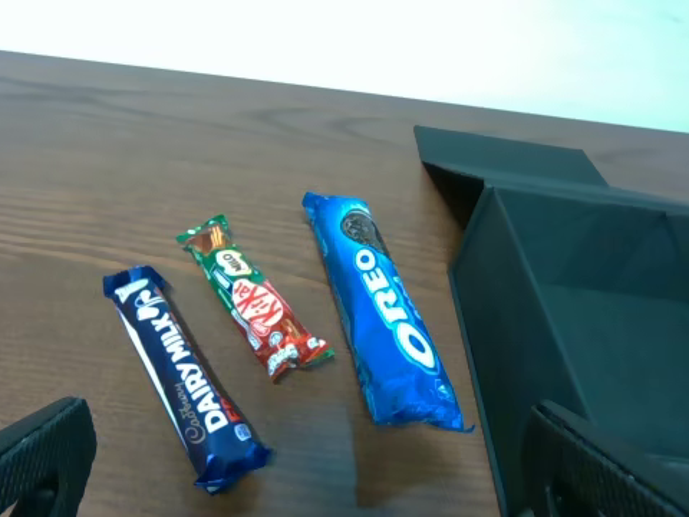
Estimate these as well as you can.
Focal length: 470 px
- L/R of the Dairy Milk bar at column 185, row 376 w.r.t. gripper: left
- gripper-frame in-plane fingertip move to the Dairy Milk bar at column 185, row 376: left 5.8 cm, then down 8.3 cm
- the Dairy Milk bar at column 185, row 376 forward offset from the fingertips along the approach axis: 11.2 cm
